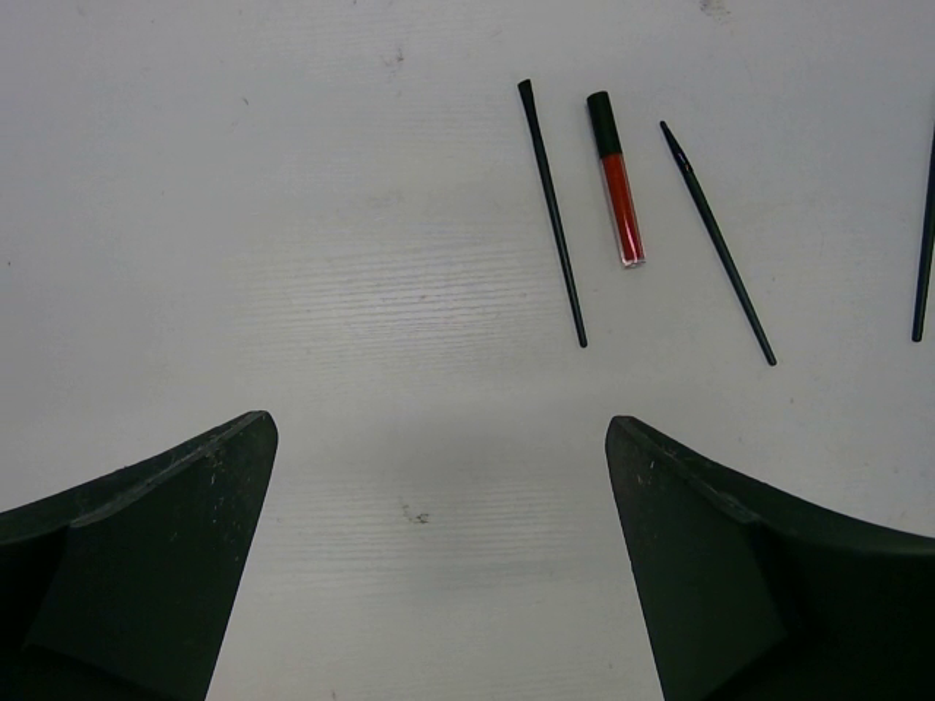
Input: Scanning sideways across the image, starting from which edge, right or left, would the red tube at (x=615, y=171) turn up later?
Output: Left
Input: Relative to the gripper, which way, right or left in the camera view, is the red tube's sideways misalignment?
Output: Right
